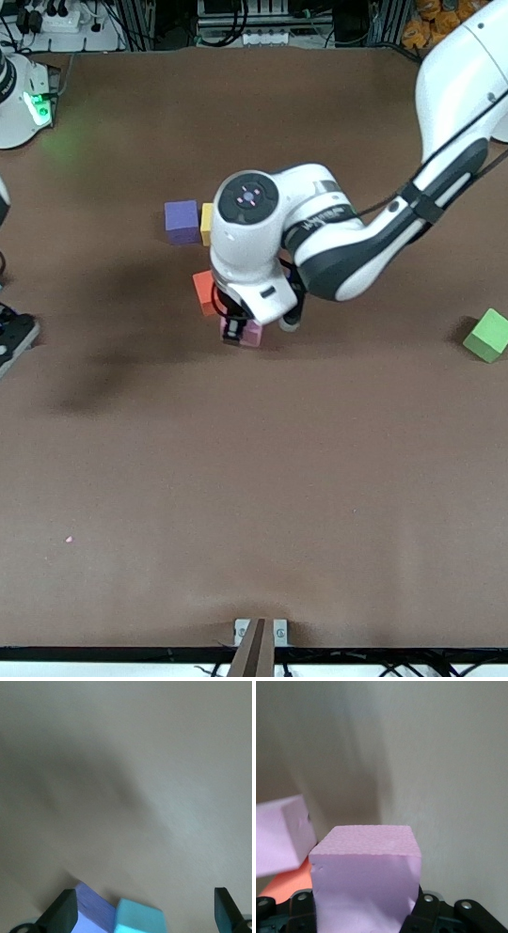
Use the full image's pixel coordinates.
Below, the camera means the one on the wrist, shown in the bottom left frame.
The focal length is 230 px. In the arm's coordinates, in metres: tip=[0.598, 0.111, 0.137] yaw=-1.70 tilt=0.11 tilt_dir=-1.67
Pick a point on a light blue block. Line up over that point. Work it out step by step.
Light blue block: pixel (141, 926)
Where the gripper would land: (140, 839)
Error right in the picture ≈ -0.002 m
Error up in the picture ≈ -0.093 m
Picture right, in the arm's axes = (cos(yaw), sin(yaw)) = (cos(-1.70), sin(-1.70)) = (-0.129, -0.992)
Picture up, in the arm's axes = (-sin(yaw), cos(yaw)) = (0.992, -0.129)
Move = error right × picture right + error up × picture up = -0.002 × (-0.129, -0.992) + (-0.093) × (0.992, -0.129) = (-0.092, 0.014) m
New position = tip + move = (0.598, 0.111) + (-0.092, 0.014) = (0.506, 0.125) m
Length of the move = √((-0.092)² + 0.014²) = 0.093 m
Already lined up (within 0.02 m)? 0.093 ≥ 0.02, so no
